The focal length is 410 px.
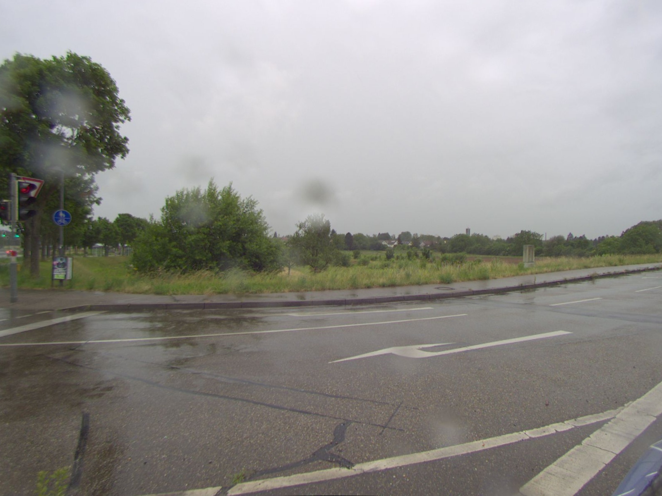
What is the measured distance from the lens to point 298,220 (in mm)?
48680

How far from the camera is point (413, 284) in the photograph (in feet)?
50.9

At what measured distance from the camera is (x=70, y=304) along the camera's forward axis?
37.9 ft

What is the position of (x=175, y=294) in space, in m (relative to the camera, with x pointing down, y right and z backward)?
(1.44, -5.01, -13.26)

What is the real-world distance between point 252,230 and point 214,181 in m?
3.81

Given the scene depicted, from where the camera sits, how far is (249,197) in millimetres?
24090

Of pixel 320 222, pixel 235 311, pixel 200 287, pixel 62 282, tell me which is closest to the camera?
pixel 235 311

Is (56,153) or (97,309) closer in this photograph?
(97,309)

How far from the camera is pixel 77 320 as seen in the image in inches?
357

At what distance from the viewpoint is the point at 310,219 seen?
49.1 m

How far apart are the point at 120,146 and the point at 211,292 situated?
10.2 meters

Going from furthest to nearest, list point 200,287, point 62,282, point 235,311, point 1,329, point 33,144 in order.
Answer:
point 62,282
point 33,144
point 200,287
point 235,311
point 1,329

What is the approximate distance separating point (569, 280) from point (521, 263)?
11.0 ft

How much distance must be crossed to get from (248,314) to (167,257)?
12.6 m

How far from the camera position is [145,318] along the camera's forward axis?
30.1ft

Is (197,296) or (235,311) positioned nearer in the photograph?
(235,311)

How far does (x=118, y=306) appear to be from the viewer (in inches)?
438

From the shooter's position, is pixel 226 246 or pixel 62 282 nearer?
pixel 62 282

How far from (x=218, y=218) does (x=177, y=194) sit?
4161 millimetres

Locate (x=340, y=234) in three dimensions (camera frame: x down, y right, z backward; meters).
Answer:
(-1.57, 1.17, -49.86)

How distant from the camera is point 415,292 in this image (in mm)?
15978

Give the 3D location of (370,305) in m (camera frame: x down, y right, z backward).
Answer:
(1.58, 1.12, -11.76)

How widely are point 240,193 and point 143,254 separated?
7.51 metres
